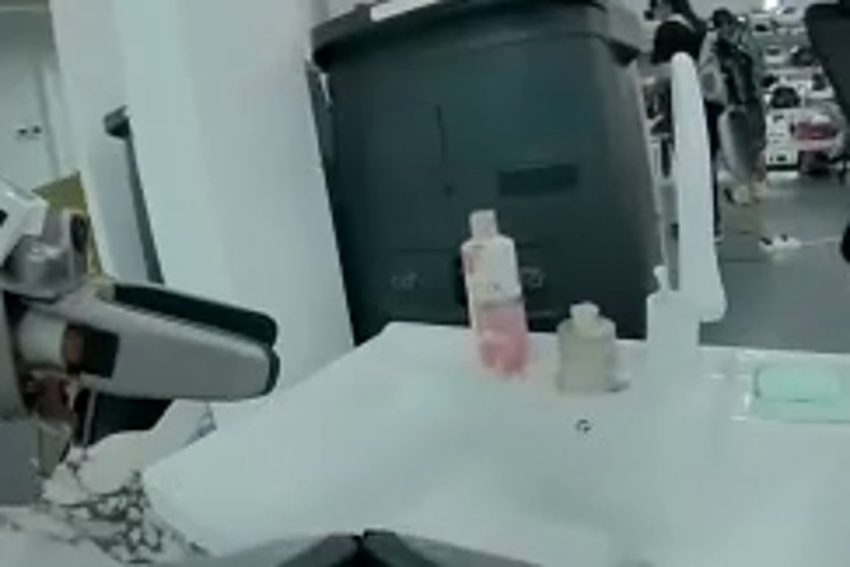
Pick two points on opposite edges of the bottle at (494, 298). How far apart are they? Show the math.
Physical size ≈ 20.4 cm
Opposite edges: (484, 210), (504, 374)
Size in pixels = sqrt((504 - 484)^2 + (374 - 210)^2) = 165 px
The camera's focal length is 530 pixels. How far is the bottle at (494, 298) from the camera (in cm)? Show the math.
Depth = focal length * physical size / size in pixels = 530 * 20.4 / 165 = 65.5 cm
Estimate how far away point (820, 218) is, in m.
2.95
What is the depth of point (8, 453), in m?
0.20
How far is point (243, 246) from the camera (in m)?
0.81
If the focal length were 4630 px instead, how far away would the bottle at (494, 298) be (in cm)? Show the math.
Depth = focal length * physical size / size in pixels = 4630 * 20.4 / 165 = 572.4 cm
